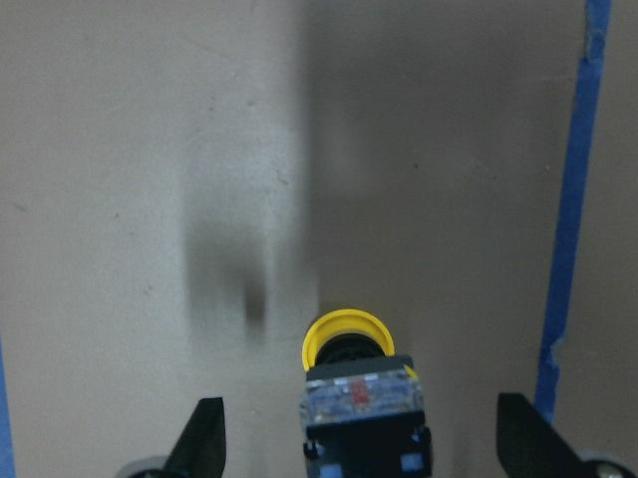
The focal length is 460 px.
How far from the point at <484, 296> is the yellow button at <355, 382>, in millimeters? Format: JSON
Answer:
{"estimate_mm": 88}
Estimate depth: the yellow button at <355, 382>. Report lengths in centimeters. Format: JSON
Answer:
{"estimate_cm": 13.6}
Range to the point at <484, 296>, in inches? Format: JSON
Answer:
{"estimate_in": 7.8}
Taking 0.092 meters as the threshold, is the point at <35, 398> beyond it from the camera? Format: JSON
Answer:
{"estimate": true}
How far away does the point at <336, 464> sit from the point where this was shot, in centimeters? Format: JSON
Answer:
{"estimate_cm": 12.6}
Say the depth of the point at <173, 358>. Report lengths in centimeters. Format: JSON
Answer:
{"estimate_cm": 19.8}
